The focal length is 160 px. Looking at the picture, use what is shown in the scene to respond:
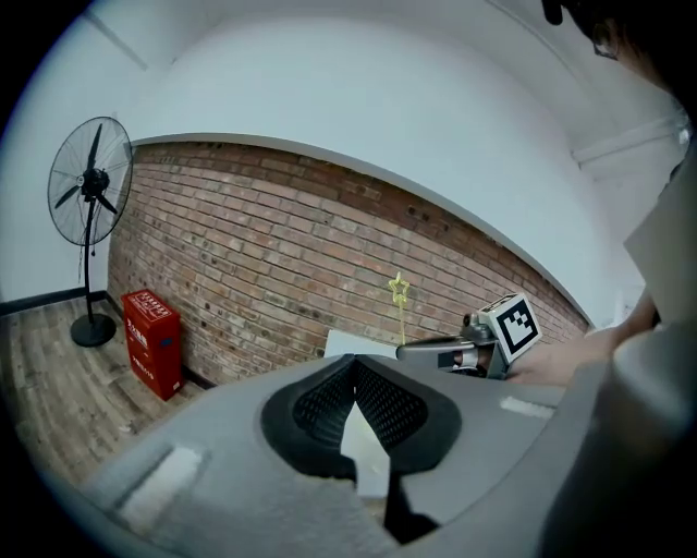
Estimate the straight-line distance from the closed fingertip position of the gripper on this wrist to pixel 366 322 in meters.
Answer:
0.640

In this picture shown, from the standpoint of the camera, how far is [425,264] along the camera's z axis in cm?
71.6

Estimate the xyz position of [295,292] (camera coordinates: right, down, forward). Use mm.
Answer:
(-239, 69, 702)

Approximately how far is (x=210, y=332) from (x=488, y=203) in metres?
1.506

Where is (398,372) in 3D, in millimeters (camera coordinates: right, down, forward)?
(24, 48, 74)

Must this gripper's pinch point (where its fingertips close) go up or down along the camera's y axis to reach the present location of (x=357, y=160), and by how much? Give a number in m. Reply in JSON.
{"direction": "up", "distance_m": 0.487}

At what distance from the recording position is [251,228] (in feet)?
2.190

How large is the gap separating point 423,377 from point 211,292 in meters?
0.959

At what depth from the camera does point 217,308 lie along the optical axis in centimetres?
69.5

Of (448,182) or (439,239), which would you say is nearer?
(448,182)

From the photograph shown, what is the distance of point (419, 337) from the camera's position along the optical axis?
2.455 ft

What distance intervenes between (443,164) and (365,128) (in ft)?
1.133

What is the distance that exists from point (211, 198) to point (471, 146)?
4.182 ft

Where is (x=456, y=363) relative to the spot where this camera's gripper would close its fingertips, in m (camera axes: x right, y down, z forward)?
(0.131, 0.059, 0.067)

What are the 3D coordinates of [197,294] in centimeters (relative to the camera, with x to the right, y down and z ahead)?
(-80.4, 9.4, 68.4)

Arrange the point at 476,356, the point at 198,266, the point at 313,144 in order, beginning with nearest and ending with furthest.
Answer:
1. the point at 476,356
2. the point at 313,144
3. the point at 198,266

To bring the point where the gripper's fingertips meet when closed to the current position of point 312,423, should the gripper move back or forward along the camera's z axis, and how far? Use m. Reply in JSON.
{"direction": "back", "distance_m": 0.053}

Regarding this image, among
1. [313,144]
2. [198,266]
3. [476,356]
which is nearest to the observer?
[476,356]

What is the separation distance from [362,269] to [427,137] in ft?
2.086

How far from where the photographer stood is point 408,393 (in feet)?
0.184

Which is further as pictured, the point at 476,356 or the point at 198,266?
the point at 198,266

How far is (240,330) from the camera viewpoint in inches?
27.95

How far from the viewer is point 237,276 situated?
68.4cm

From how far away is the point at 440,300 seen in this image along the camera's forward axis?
2.416 feet

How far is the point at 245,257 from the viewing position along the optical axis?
678 mm

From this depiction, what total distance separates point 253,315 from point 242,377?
41.2 centimetres

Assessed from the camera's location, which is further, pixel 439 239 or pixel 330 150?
pixel 439 239
